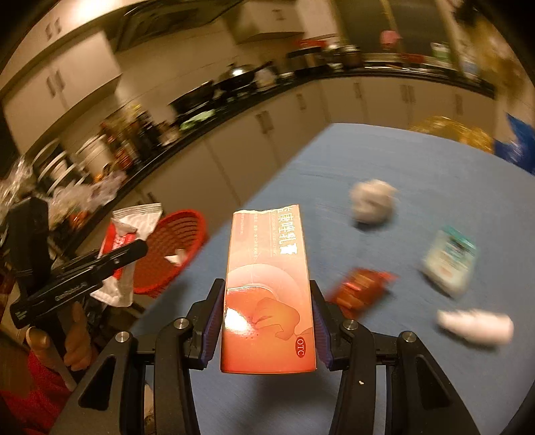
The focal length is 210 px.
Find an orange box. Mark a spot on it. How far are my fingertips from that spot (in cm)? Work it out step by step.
Where the fingertips would meet: pixel (265, 287), depth ≈ 12.9 cm
Orange box: pixel (268, 324), depth ≈ 9.2 cm
Forward = object depth - fingertip depth = 9.2 - 12.9 = -3.7 cm
Right of the fingertips ≈ 0.1 cm
Down from the fingertips ≈ 0.9 cm
Total distance = sqrt(forward^2 + right^2 + down^2) = sqrt((-3.7)^2 + 0.1^2 + 0.9^2) = 3.8 cm
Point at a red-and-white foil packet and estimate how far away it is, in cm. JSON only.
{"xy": [130, 224], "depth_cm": 19.6}
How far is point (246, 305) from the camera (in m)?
0.099
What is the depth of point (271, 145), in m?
1.175
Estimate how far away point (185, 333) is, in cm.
7.2
